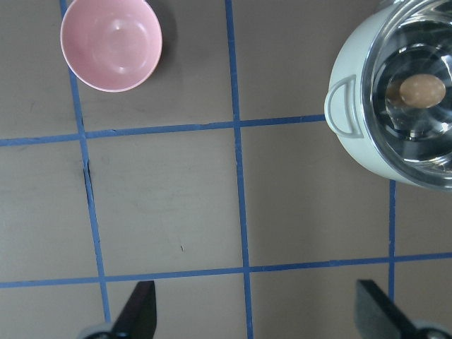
In the wrist view, how should the gripper be shifted to sit in line with the lid?
Answer:
22.3 cm to the right, 12.8 cm up.
Camera distance of the lid?
Answer:
Approx. 42.9 cm.
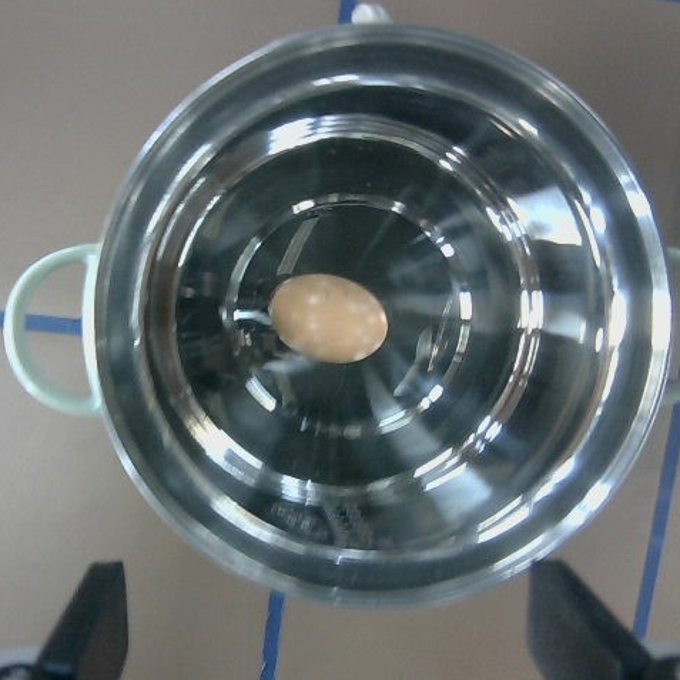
In the wrist view, how should the gripper be shifted to sit in line with the egg?
Answer:
1.4 cm to the right, 5.1 cm up.
Camera distance of the egg?
Answer:
Approx. 32.3 cm.
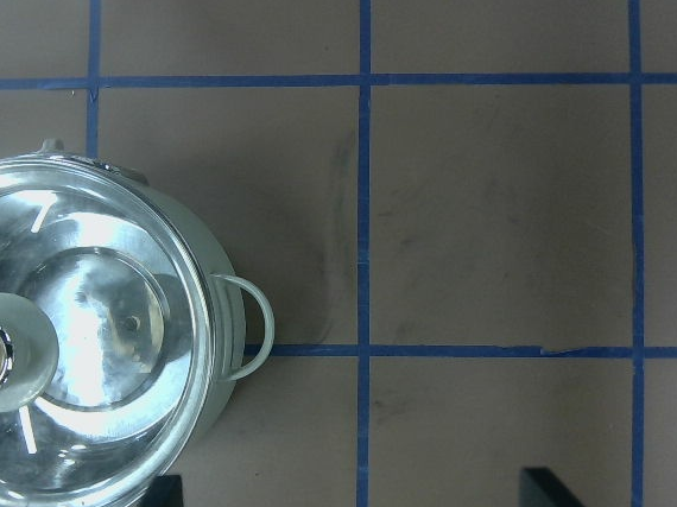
In the wrist view, how should the gripper be shifted to sit in line with the lid located at (x=48, y=227)?
Answer:
21.4 cm to the left, 7.4 cm up.
Camera distance of the lid located at (x=48, y=227)?
Answer:
Approx. 42.9 cm.
